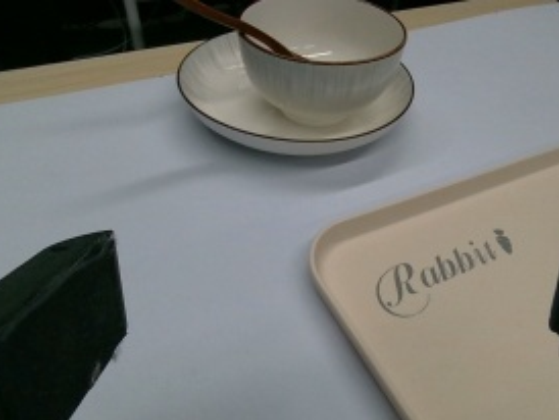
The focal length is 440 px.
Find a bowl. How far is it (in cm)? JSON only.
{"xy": [345, 35], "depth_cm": 34.2}
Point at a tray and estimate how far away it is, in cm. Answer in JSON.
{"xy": [437, 268], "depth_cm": 25.4}
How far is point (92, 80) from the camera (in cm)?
41.7
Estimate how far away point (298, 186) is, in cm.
29.6
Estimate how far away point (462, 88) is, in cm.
40.2
